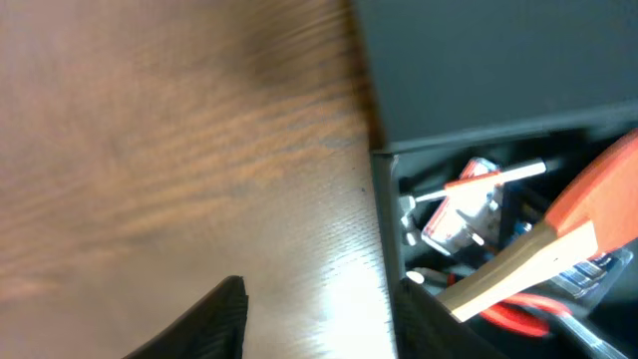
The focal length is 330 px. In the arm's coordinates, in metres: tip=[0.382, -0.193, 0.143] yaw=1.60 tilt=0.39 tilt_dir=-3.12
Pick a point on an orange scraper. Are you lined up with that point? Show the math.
Orange scraper: at (588, 225)
Going straight down, the gripper lands at: (320, 212)
Error right in the image ≈ 0.154 m
Error up in the image ≈ 0.003 m
Image right, in the arm's axes = (cos(yaw), sin(yaw)) = (cos(1.60), sin(1.60)) = (-0.029, 1.000)
Image up, in the arm's axes = (-sin(yaw), cos(yaw)) = (-1.000, -0.029)
Move = error right · image right + error up · image up = 0.154 · (-0.029, 1.000) + 0.003 · (-1.000, -0.029) = (-0.007, 0.154) m
Target = tip + move = (0.382, -0.193) + (-0.007, 0.154) = (0.375, -0.039) m
Length of the move = √((-0.007)² + 0.154²) = 0.154 m
Lined up (within 0.02 m)? 0.154 ≥ 0.02, so no
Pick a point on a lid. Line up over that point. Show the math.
Lid: at (492, 68)
Going straight down, the gripper lands at: (320, 212)
Error right in the image ≈ 0.082 m
Error up in the image ≈ 0.084 m
Image right, in the arm's axes = (cos(yaw), sin(yaw)) = (cos(1.60), sin(1.60)) = (-0.029, 1.000)
Image up, in the arm's axes = (-sin(yaw), cos(yaw)) = (-1.000, -0.029)
Move = error right · image right + error up · image up = 0.082 · (-0.029, 1.000) + 0.084 · (-1.000, -0.029) = (-0.086, 0.080) m
Target = tip + move = (0.382, -0.193) + (-0.086, 0.080) = (0.296, -0.113) m
Length of the move = √((-0.086)² + 0.080²) = 0.117 m
Lined up before moving (within 0.02 m)? 0.117 ≥ 0.02, so no
